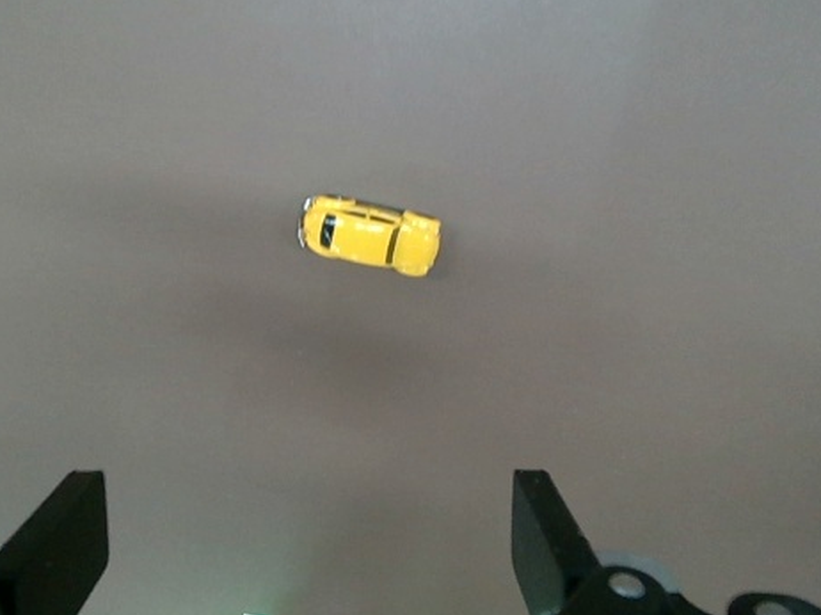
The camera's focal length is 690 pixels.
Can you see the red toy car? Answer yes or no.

No

